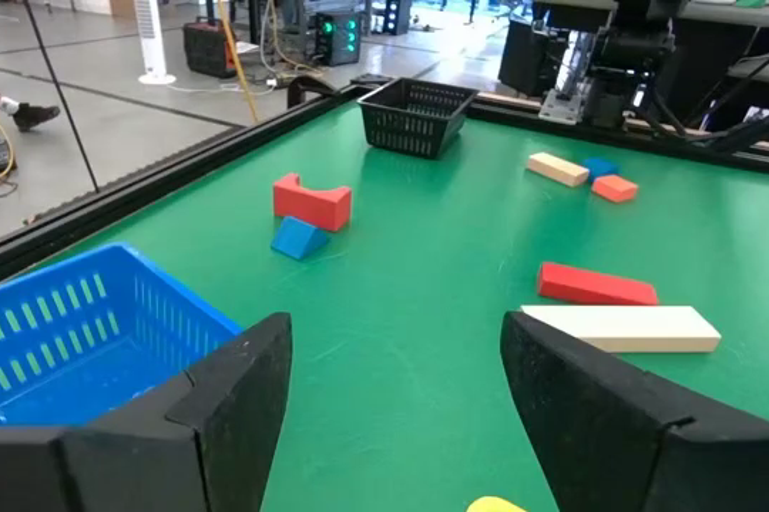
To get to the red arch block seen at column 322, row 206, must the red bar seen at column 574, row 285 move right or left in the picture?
left
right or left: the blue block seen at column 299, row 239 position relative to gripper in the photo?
left
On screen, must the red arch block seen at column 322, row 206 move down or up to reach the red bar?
down
